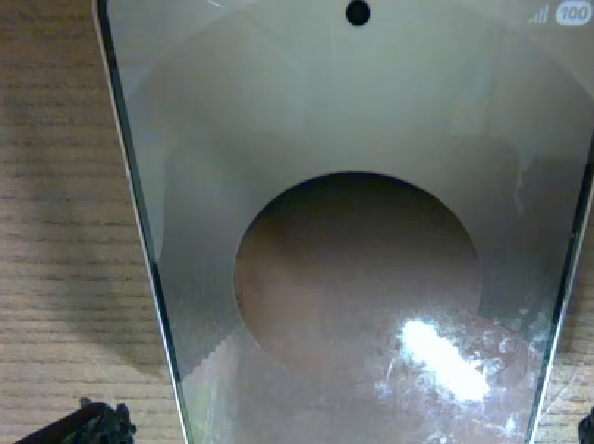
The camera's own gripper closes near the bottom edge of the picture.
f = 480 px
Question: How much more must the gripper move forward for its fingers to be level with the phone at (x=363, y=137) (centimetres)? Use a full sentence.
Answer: Along the tool axis, the phone at (x=363, y=137) sits beyond the tool tip by 1.1 centimetres.

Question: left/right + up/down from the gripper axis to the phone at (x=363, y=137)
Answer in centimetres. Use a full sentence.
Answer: Aligning the claw with the phone at (x=363, y=137) in the gripper's frame takes 0.2 centimetres to the right and 5.6 centimetres up.

